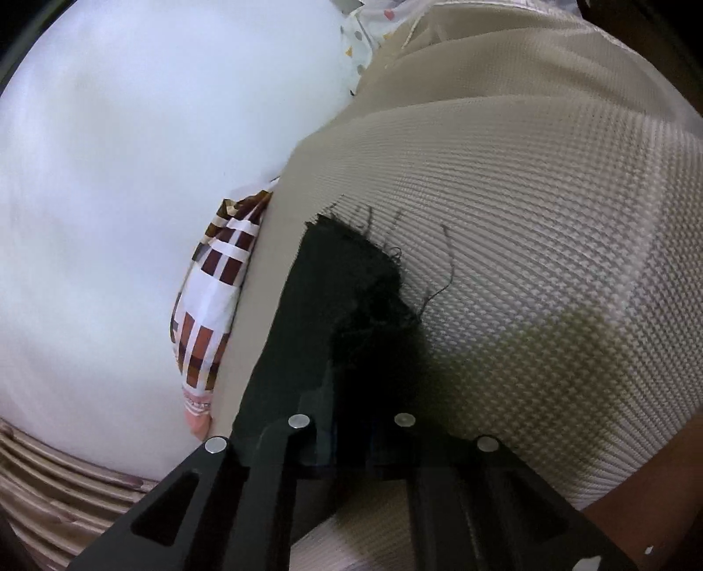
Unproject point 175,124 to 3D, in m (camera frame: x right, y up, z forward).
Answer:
(-0.417, 0.419, 0.449)

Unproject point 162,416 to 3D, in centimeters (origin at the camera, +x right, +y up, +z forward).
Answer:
(-73.9, -46.4, 81.1)

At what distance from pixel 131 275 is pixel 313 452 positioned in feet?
2.581

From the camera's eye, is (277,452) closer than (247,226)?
Yes

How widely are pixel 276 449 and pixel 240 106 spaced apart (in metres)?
0.702

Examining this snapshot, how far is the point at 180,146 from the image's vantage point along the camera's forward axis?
484 mm

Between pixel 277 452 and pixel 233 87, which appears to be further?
pixel 233 87

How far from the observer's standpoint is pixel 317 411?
0.085 m

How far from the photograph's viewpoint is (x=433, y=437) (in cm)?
6.9

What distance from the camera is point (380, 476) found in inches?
2.50

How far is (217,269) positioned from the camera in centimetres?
52.3

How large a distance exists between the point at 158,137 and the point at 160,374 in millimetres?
738

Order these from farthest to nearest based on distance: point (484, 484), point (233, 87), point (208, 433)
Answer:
point (208, 433) → point (233, 87) → point (484, 484)

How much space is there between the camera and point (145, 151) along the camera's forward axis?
447mm

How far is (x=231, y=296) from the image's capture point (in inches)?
20.74

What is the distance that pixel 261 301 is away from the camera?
0.373m

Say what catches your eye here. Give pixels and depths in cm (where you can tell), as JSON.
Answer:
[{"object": "checked cloth", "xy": [215, 308], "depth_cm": 52.3}, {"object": "pants", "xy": [347, 299]}, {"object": "loose black threads", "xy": [451, 275]}, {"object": "woven table", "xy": [549, 220]}]

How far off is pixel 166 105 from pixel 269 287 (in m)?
0.562
